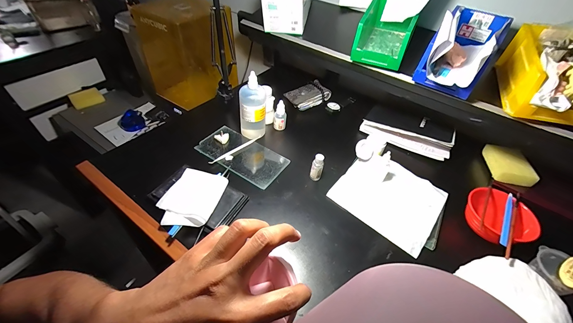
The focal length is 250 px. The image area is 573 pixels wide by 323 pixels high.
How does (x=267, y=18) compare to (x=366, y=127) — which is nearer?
(x=267, y=18)

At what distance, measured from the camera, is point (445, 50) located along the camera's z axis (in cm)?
42.4

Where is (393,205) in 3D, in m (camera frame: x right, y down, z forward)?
(0.214, 0.087, 0.499)

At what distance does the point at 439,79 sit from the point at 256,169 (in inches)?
18.14

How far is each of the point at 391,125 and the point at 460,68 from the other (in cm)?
19.5

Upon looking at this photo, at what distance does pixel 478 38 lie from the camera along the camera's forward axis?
0.50m

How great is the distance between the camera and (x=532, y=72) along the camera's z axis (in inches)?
15.67

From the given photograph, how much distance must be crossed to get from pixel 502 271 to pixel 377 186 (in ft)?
0.76

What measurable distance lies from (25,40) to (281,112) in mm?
944

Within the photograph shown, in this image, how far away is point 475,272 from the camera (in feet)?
1.29

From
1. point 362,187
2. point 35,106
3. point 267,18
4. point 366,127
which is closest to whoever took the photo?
point 362,187

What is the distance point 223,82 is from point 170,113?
395 mm

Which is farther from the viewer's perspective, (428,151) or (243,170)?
(428,151)

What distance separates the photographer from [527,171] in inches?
21.54

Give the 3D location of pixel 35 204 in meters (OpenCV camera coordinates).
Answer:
(-1.315, 0.227, 1.314)

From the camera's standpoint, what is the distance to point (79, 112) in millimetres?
935

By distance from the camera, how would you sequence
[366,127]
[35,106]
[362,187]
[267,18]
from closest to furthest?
[362,187] < [267,18] < [366,127] < [35,106]

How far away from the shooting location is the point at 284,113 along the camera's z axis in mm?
614

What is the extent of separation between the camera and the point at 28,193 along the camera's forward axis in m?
1.25

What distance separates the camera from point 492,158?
23.07 inches

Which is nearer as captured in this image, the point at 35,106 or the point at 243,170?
the point at 243,170

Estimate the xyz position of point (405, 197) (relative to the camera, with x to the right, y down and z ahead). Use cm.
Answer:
(24.2, 7.2, 51.1)

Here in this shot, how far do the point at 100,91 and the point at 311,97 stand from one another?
0.90 meters
